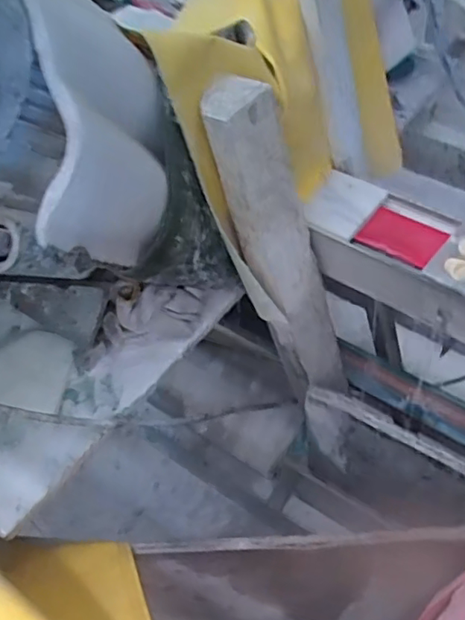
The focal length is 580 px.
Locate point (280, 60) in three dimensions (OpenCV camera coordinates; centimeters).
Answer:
(4.9, -25.5, 62.9)

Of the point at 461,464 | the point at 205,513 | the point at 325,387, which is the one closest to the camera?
the point at 461,464

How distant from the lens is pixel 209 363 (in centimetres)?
150.9

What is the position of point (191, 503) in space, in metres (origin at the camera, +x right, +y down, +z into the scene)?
(-0.098, 0.468, 1.351)

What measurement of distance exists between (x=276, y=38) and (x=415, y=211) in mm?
256

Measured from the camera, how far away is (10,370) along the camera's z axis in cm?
63.2

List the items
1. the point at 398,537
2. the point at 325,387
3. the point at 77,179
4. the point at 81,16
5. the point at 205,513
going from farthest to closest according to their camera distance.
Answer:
the point at 205,513 → the point at 325,387 → the point at 398,537 → the point at 81,16 → the point at 77,179

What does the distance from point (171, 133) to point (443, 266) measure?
33.1 centimetres

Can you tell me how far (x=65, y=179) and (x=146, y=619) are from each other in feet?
1.274

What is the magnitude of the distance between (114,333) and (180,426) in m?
0.590

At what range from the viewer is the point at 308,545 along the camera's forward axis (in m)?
0.614

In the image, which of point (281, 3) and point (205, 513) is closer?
point (281, 3)

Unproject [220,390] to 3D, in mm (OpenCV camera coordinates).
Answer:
(-30, 211, 1485)

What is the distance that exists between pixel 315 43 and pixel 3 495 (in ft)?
1.902

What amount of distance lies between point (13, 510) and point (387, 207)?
1.800ft

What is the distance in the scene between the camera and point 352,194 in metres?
0.734

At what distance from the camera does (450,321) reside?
2.135 feet

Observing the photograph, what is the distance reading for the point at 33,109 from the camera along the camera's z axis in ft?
1.469

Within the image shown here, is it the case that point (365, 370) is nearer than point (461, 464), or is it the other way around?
point (461, 464)

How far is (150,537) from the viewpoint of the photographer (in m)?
1.172

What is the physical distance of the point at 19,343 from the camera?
647 millimetres

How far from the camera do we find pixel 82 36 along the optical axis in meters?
0.470
